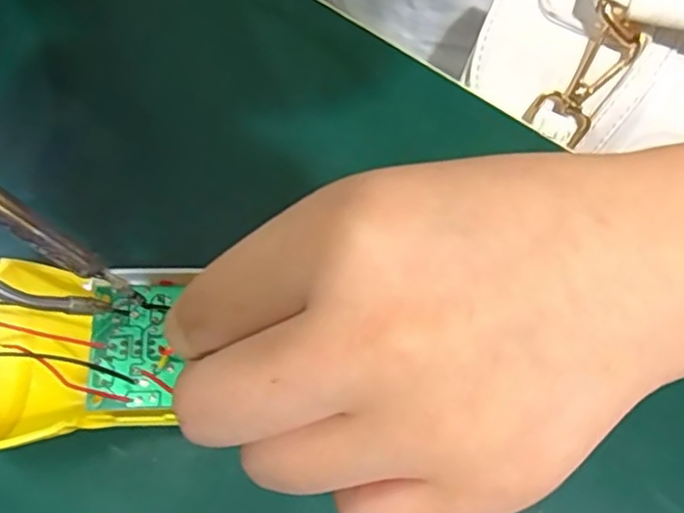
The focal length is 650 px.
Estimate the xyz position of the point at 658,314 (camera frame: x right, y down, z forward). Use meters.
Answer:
(0.063, 0.012, 0.126)

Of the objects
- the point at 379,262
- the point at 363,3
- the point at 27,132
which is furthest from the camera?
the point at 363,3

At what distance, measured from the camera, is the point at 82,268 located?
0.172 m

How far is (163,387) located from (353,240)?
0.090 meters

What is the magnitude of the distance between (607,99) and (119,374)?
18.8 cm

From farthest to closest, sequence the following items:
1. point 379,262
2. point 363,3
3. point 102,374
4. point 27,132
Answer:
point 363,3, point 27,132, point 102,374, point 379,262

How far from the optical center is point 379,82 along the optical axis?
0.247 metres

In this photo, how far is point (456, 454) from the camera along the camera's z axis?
116 millimetres

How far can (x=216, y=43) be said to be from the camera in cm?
25.6

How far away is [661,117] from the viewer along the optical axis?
0.758ft

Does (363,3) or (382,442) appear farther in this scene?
(363,3)

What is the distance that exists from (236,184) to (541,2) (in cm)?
12.8

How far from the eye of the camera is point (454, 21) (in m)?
0.324

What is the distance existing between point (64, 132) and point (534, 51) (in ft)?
0.567

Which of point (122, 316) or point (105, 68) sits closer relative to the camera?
point (122, 316)

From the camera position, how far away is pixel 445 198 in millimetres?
120

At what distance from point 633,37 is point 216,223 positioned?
15.8 centimetres

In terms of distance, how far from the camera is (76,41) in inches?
9.97

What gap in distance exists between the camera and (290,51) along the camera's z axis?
255mm

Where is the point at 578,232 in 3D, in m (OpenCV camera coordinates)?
(0.046, -0.004, 0.124)

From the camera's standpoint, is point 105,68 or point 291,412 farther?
point 105,68

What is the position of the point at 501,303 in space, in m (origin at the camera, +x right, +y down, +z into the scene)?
(0.029, 0.009, 0.115)
